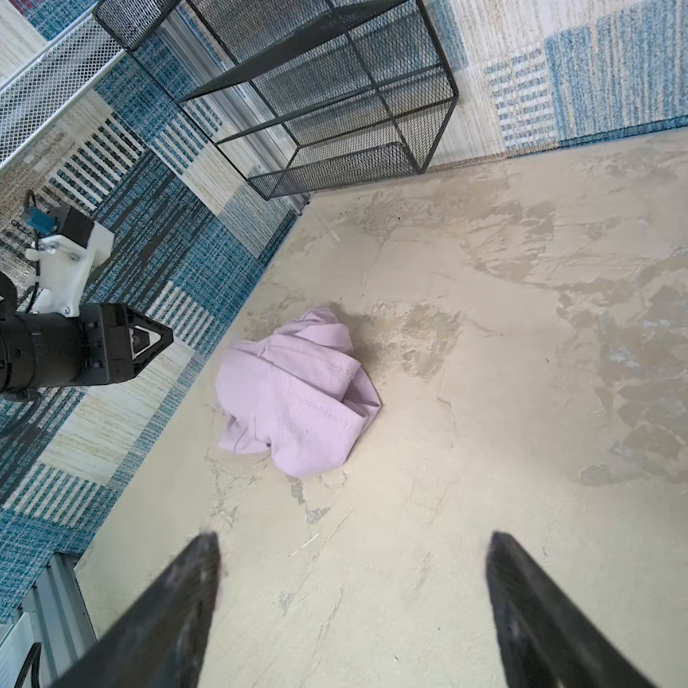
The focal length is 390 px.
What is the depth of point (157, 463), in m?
0.58
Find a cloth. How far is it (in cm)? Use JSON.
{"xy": [298, 399], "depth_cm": 38.9}
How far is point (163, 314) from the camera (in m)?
0.68
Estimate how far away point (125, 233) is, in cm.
62.1
